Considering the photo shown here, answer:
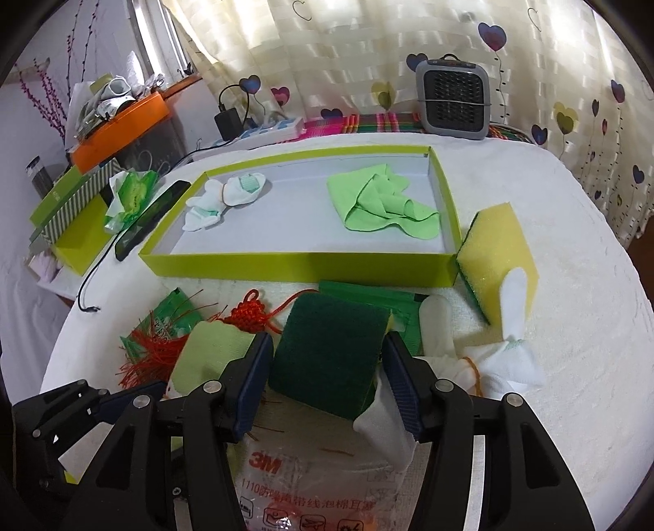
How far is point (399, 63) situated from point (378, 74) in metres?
0.054

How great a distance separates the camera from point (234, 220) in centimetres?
24.7

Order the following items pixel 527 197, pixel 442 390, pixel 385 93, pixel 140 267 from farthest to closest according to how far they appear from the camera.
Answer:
pixel 385 93
pixel 140 267
pixel 527 197
pixel 442 390

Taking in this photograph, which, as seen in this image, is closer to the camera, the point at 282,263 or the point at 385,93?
the point at 282,263

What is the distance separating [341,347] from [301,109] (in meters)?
0.544

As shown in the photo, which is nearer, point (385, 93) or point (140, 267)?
point (140, 267)

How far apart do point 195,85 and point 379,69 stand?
43.8 cm

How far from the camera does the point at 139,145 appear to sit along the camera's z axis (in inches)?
16.48

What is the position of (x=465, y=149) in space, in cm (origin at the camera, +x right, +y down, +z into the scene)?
(19.0, -16.9, 27.1)

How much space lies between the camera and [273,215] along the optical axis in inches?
9.28

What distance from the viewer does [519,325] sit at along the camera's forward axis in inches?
4.00

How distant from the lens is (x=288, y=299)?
0.172 meters

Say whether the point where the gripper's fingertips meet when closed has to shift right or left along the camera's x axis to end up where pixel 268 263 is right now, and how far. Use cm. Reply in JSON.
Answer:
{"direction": "left", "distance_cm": 3.9}

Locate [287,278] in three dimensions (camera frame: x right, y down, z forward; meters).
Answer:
(-0.027, 0.003, 0.179)

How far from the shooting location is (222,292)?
194 millimetres

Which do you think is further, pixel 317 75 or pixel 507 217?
pixel 317 75

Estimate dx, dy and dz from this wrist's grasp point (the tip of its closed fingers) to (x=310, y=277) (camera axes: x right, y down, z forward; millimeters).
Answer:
(-11, -34, 43)

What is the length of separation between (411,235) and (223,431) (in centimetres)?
17.5

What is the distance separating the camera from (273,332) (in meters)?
0.158

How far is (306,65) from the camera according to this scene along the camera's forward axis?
0.370m

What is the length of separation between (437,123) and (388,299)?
13.10 inches

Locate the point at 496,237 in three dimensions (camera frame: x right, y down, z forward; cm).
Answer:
(8.8, -1.9, 10.7)

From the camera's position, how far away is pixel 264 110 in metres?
0.460

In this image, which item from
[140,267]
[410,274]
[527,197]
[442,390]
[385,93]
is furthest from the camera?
[385,93]

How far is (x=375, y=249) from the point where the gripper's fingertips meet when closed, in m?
0.085

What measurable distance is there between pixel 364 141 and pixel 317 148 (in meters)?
0.073

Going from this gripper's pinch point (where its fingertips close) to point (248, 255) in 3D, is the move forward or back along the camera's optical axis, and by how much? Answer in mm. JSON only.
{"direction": "forward", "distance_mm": 34}
